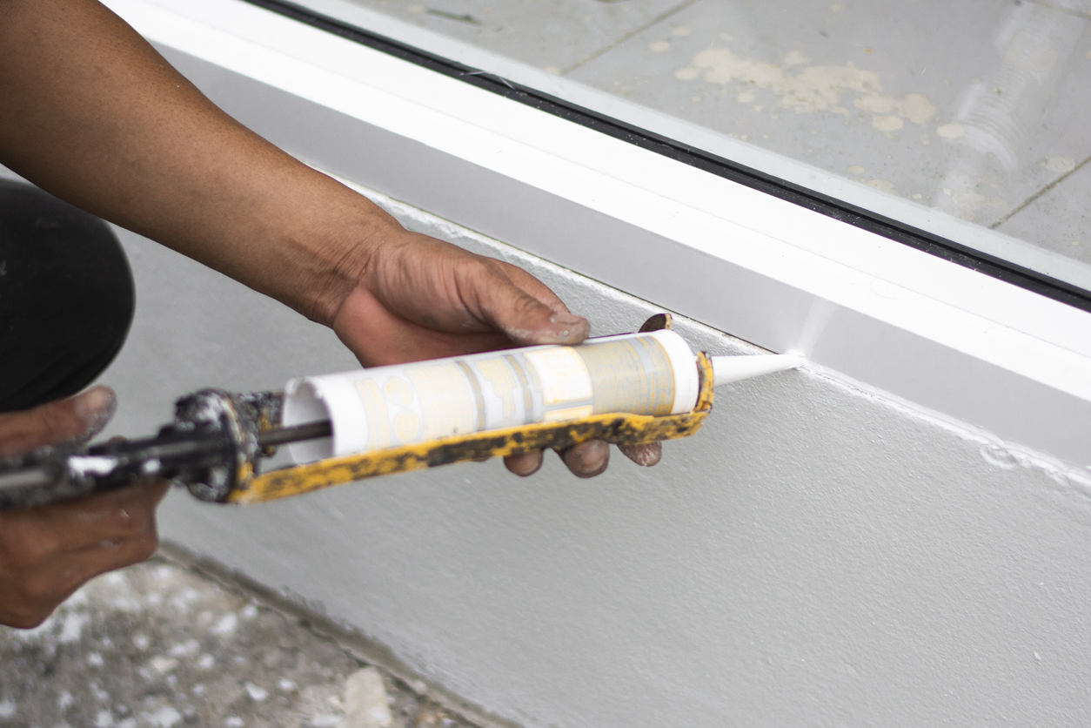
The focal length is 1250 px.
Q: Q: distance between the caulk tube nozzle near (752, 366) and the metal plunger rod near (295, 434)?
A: 261 mm.
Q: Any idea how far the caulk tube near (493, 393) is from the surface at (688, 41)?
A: 383 mm.
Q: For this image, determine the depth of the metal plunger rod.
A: 579 mm.
